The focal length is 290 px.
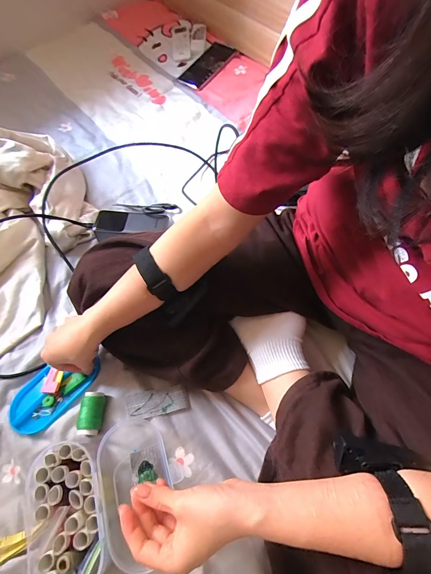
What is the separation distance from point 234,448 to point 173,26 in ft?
3.380

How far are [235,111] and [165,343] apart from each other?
593 millimetres

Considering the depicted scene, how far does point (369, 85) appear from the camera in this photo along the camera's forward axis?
15.4 centimetres

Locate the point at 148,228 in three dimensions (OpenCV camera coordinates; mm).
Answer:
(-120, -104, 514)

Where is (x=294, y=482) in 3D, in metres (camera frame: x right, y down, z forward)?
(0.072, 0.180, 0.261)

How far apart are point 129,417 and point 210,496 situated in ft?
0.593

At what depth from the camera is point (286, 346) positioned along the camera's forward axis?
38.5 cm

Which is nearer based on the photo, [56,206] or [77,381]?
[77,381]

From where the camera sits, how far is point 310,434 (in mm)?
315

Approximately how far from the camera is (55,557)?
296 mm

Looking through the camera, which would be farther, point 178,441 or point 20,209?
point 20,209

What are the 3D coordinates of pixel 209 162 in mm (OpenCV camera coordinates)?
(-13, -268, 625)

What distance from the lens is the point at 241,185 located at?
0.263 m

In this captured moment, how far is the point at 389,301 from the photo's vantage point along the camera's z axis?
12.27 inches

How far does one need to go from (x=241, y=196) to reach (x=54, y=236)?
382 mm

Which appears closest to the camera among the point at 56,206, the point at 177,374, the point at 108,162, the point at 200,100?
the point at 177,374

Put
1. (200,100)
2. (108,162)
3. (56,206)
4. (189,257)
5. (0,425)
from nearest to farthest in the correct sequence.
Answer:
(189,257) → (0,425) → (56,206) → (108,162) → (200,100)

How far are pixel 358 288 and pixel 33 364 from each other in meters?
0.479

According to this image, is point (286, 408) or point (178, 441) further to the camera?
point (178, 441)

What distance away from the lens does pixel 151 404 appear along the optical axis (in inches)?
15.83

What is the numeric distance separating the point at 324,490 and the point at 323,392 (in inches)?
4.48

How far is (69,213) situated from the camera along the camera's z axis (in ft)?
1.782

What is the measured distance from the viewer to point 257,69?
0.720 metres
